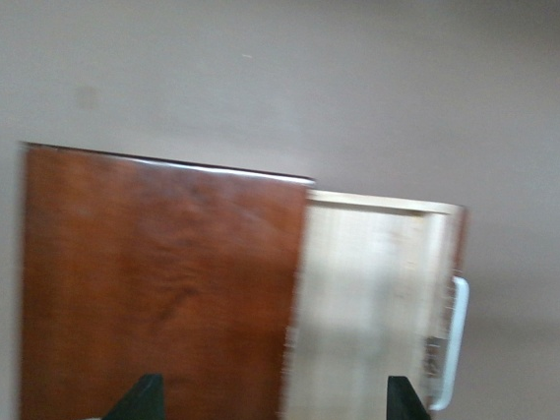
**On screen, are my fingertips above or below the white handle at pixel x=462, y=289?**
Below.

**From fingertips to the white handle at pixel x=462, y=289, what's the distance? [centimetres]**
About 30.1 centimetres.

